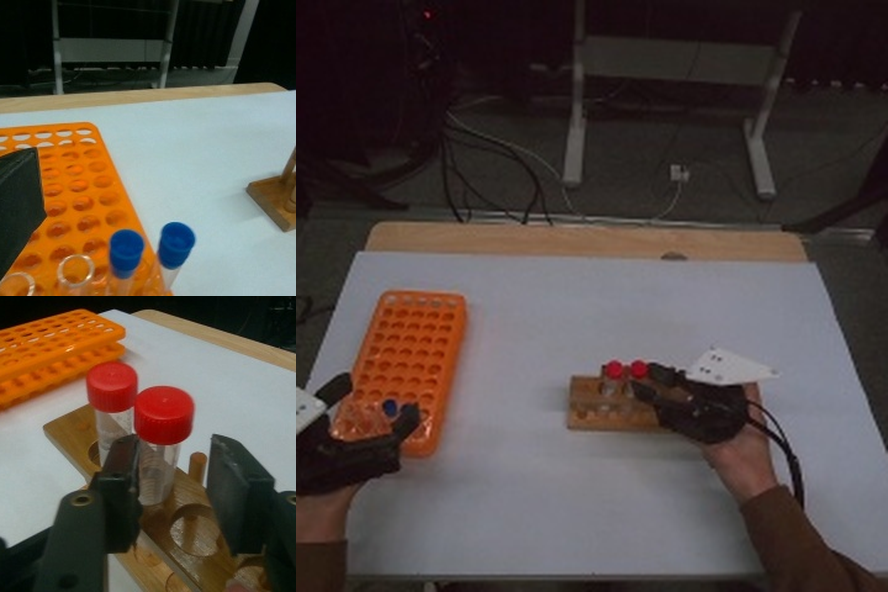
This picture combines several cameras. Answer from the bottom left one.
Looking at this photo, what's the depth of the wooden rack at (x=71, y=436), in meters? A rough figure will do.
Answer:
about 0.15 m
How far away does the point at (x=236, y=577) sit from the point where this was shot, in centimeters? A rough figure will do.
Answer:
about 9 cm
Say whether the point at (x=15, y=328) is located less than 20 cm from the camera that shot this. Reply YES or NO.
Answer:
NO
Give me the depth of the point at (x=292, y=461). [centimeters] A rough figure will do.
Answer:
about 24 cm
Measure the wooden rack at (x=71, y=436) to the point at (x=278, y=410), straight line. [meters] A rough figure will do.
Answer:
about 0.24 m
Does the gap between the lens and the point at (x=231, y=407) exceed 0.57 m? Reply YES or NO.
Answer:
NO
